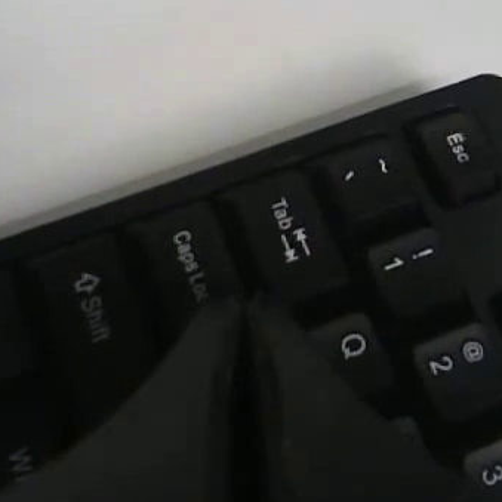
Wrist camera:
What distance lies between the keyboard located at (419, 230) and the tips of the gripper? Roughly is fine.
4 centimetres

